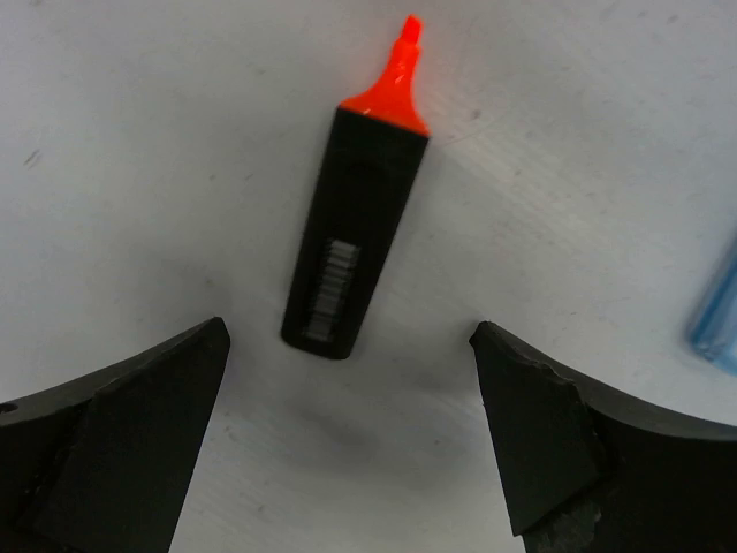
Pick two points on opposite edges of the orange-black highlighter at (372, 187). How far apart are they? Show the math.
Actual size ≈ 2.6 cm
Endpoints: (320, 169), (406, 200)
Size in the image = √((406 - 320)² + (200 - 169)²) = 91 px
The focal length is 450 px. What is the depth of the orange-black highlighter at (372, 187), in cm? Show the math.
Depth = focal length · actual size / size in the image = 450 · 2.6 / 91 = 12.9 cm
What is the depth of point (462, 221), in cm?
14.1
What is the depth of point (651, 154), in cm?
13.3
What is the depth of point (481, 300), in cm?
14.7
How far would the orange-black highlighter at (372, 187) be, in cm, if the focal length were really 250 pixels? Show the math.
Depth = focal length · actual size / size in the image = 250 · 2.6 / 91 = 7.1 cm
